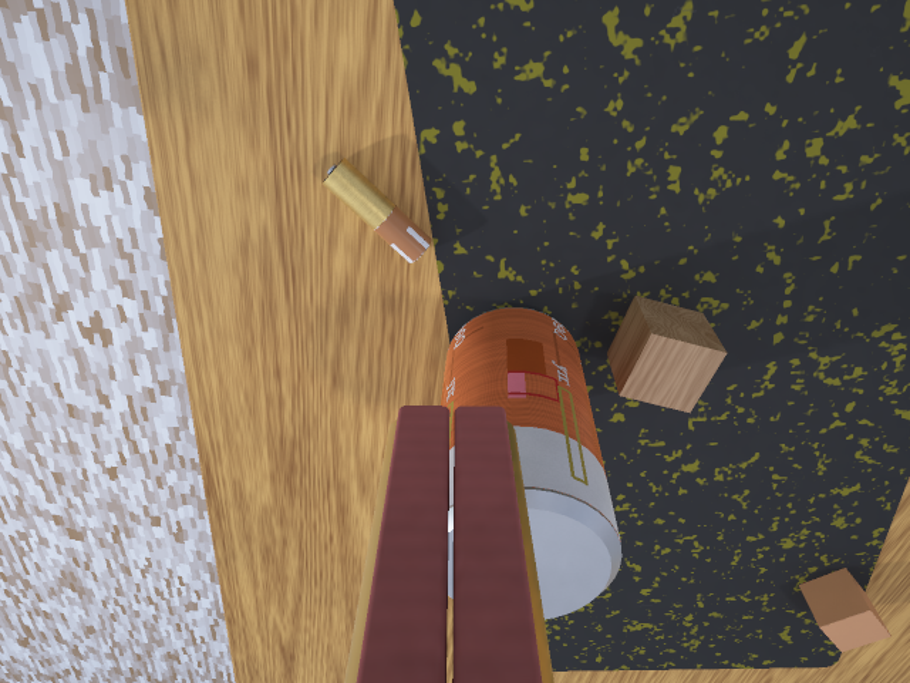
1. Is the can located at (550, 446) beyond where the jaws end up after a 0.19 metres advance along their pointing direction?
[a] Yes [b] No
b
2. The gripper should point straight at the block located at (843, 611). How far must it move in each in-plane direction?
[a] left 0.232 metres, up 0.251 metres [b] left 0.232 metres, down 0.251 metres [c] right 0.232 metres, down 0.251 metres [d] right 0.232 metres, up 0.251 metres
c
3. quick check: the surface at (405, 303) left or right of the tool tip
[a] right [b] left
b
